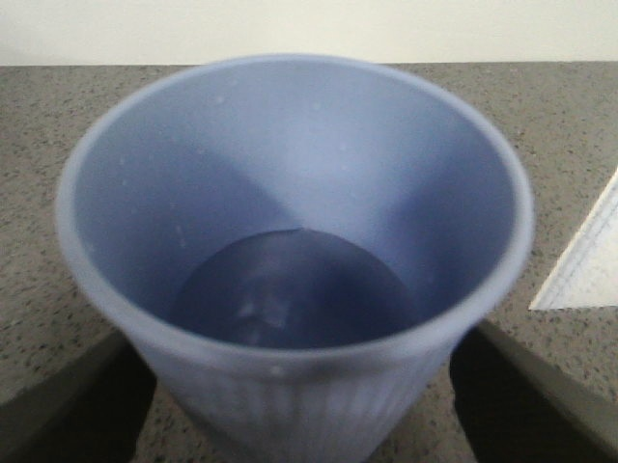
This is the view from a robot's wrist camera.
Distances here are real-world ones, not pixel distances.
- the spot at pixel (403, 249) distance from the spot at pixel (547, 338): 10.5 cm
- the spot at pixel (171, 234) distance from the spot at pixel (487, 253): 6.9 cm
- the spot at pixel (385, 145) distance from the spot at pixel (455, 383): 5.8 cm
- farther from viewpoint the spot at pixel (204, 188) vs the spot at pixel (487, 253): the spot at pixel (204, 188)
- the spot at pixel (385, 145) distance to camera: 10.8 cm
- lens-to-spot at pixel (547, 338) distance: 18.8 cm
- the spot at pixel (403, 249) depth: 12.1 cm
